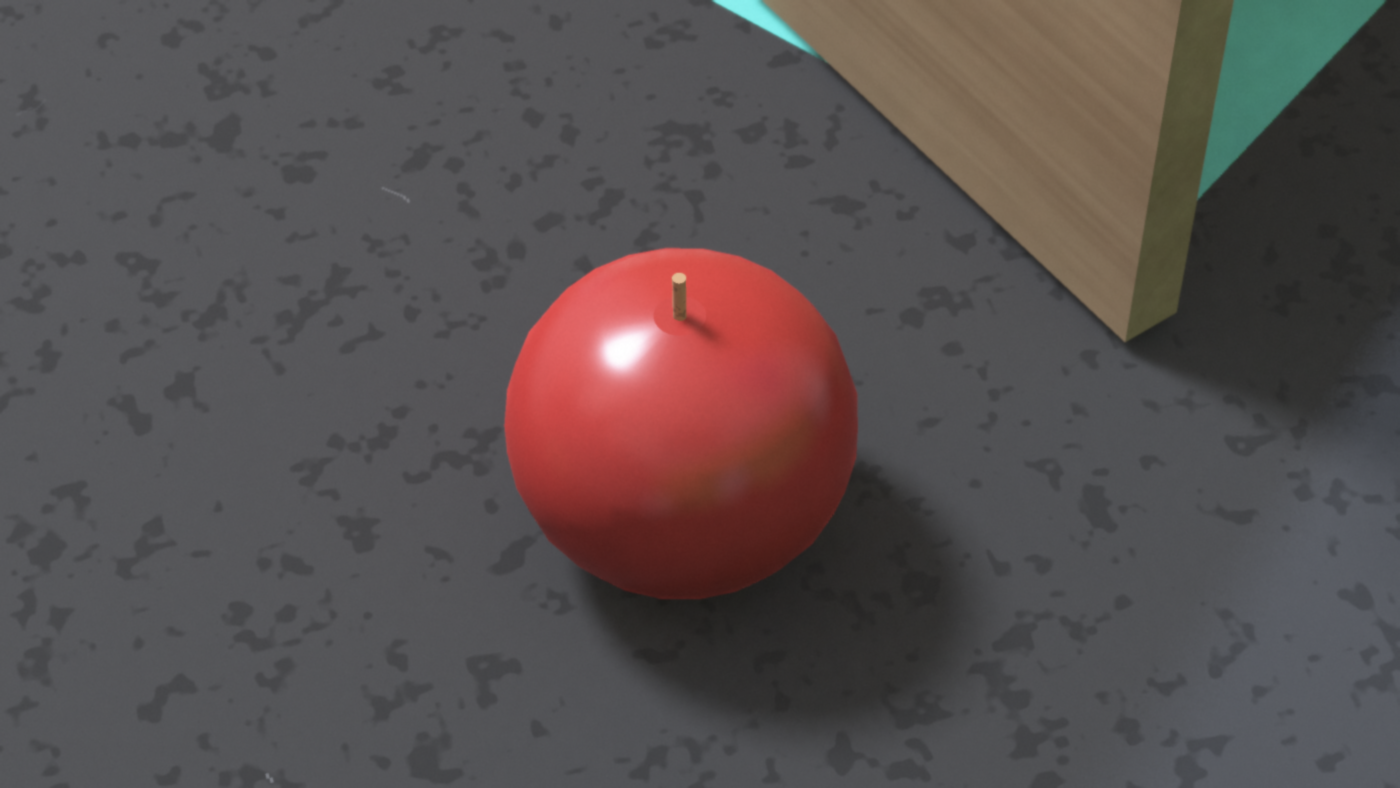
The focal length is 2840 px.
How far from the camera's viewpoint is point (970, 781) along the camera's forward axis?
52.2cm

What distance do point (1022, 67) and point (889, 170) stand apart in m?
0.059

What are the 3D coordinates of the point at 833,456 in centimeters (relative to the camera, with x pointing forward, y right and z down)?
(52.0, 2.4, 1.1)

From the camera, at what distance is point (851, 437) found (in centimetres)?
52.7

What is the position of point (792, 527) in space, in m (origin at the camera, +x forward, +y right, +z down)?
(0.518, 0.017, 0.024)

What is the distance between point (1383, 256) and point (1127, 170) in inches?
3.19

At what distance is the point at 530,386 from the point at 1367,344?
0.183 metres

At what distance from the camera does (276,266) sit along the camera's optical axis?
23.80 inches

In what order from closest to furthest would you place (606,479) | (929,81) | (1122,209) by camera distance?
(606,479) < (1122,209) < (929,81)

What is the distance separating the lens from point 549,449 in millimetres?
514

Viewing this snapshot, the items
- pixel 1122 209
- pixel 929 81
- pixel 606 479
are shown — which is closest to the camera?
pixel 606 479

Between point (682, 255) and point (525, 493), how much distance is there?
53mm

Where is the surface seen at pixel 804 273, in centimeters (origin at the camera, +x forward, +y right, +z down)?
(60.2, 2.2, -2.6)

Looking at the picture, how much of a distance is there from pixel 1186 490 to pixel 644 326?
0.403 feet

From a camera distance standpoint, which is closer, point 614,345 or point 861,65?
point 614,345

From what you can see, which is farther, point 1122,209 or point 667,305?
point 1122,209

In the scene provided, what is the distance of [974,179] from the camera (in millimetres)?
607

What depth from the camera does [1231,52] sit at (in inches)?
25.35

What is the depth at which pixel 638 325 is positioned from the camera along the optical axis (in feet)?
1.681

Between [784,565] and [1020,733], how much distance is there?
54 mm

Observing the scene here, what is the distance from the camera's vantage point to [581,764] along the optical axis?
0.525 meters

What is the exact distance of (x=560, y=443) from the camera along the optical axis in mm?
512

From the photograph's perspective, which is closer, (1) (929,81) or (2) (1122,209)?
(2) (1122,209)
